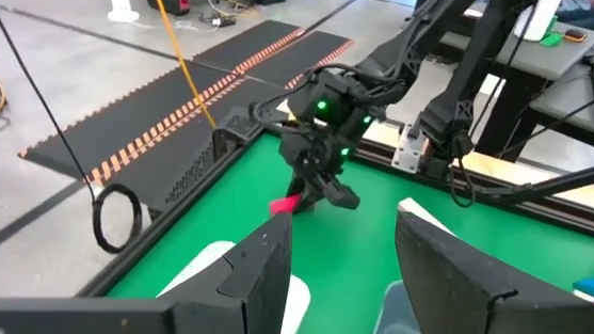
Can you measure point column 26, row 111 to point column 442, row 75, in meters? 3.262 meters
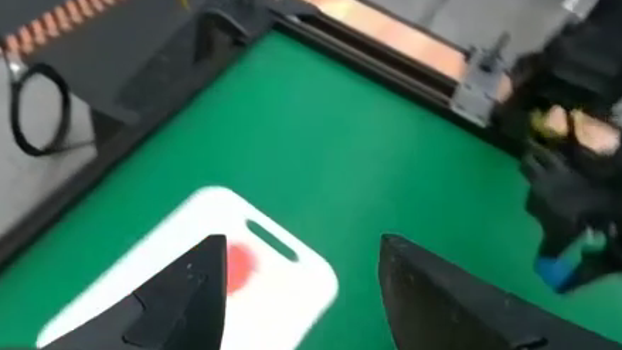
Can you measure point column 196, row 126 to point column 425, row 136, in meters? 0.299 meters
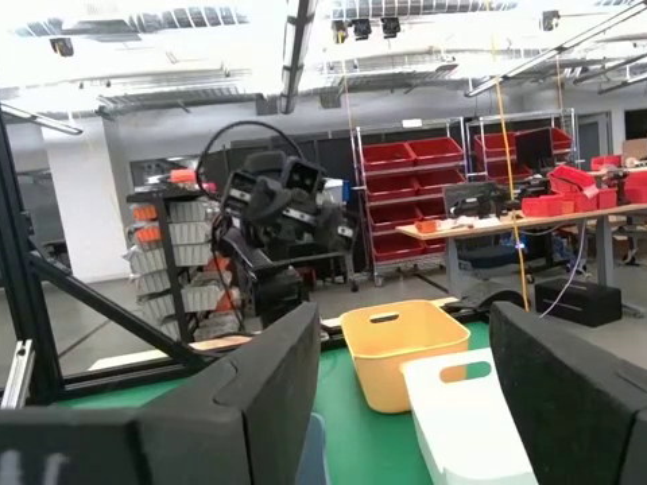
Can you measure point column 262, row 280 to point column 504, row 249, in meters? 2.897 meters
